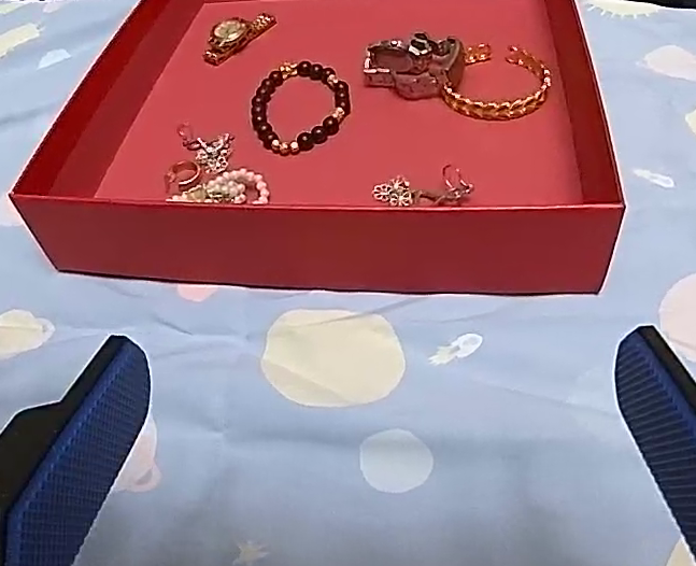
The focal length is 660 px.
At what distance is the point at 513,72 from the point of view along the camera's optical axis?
0.33 metres

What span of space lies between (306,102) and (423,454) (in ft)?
0.66

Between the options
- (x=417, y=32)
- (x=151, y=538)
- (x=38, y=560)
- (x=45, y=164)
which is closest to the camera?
(x=38, y=560)

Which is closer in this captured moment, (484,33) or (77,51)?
(484,33)

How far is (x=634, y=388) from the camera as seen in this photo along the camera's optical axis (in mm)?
103

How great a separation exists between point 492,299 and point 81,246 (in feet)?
0.55

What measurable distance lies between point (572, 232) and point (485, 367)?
5.7cm

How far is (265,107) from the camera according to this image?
1.090ft

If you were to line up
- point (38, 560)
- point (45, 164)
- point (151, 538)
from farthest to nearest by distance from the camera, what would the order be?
point (45, 164)
point (151, 538)
point (38, 560)

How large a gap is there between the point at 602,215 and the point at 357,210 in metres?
0.08

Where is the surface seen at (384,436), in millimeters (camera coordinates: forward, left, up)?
(222, -12, -53)

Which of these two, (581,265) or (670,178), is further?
(670,178)

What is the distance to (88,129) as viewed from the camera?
0.30m

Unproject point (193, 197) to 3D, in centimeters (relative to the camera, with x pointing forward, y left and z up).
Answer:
(28.2, 6.8, 3.6)

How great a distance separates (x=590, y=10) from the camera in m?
0.36

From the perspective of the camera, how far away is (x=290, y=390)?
236mm

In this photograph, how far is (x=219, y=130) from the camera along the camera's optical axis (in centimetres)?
33.2

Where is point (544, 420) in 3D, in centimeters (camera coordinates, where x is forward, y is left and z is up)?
(21.7, -6.6, -4.9)

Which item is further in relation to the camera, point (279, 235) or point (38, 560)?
point (279, 235)

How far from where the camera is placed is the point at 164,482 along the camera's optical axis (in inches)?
8.67

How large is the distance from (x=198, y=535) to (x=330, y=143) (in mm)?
192

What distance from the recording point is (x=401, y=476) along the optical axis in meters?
0.21

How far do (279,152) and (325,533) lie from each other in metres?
0.18
